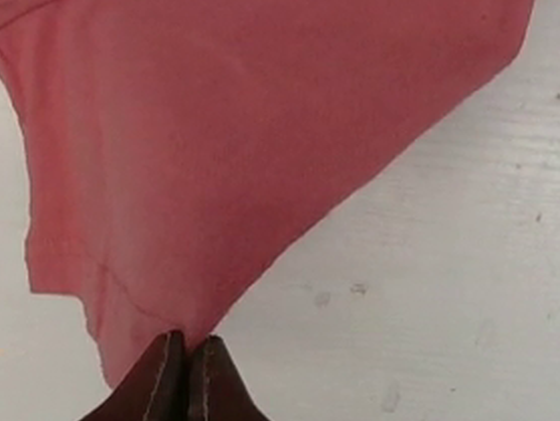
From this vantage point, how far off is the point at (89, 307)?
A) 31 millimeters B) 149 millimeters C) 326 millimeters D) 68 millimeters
C
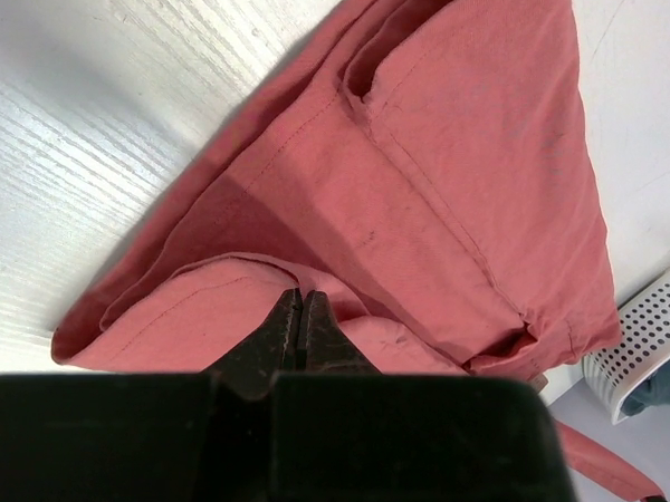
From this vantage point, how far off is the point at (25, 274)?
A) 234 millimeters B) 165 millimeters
B
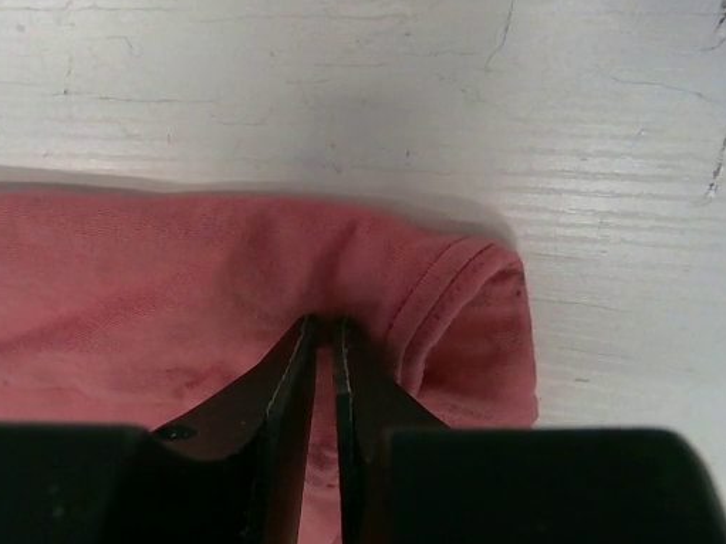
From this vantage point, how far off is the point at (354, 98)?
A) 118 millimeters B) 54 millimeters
A
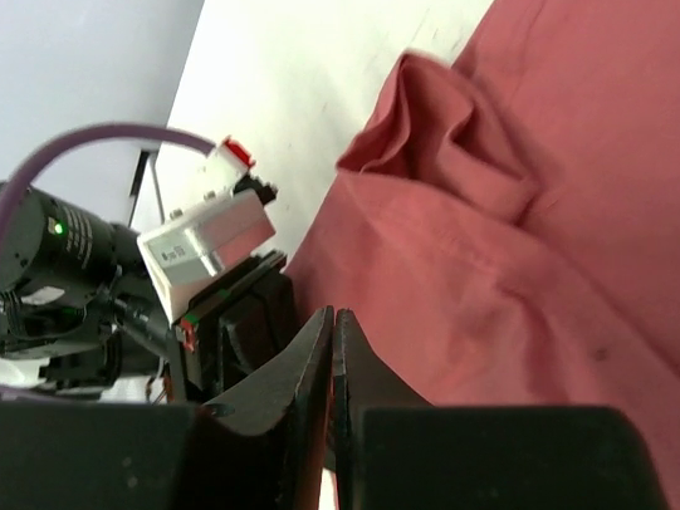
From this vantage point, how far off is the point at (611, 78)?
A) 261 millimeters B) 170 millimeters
B
